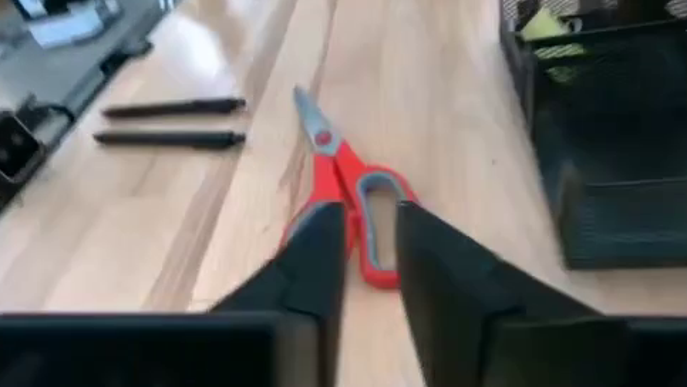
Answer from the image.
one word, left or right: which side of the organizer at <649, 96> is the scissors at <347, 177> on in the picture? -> left
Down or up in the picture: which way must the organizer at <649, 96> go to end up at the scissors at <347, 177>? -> down
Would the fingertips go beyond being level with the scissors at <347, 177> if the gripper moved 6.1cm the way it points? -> nope
